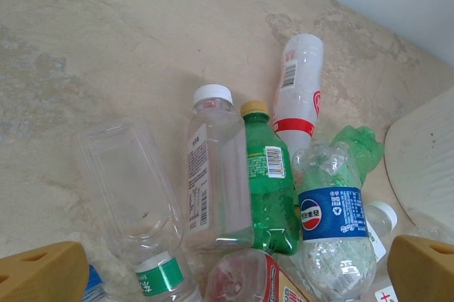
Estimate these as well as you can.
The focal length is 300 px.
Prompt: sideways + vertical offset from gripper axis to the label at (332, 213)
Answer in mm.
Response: The sideways and vertical offset from the gripper's axis to the label at (332, 213) is 81 mm to the right and 91 mm down.

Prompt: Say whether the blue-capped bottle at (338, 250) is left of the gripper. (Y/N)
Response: N

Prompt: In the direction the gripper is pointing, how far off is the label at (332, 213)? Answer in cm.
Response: I'd say 13.0 cm.

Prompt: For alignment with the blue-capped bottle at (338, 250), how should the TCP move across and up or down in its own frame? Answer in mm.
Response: It's 83 mm to the right and 113 mm down in the gripper's frame.

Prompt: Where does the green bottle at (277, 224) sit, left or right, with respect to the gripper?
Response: For the green bottle at (277, 224), it's right.

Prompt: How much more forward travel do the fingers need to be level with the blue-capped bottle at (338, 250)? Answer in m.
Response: 0.110 m.

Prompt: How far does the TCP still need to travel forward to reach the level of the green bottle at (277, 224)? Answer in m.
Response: 0.140 m ahead.

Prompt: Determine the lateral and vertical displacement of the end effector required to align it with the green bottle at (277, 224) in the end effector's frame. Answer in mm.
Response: To center the green bottle at (277, 224) on the tool axis, the gripper moves 38 mm to the right and 112 mm down.

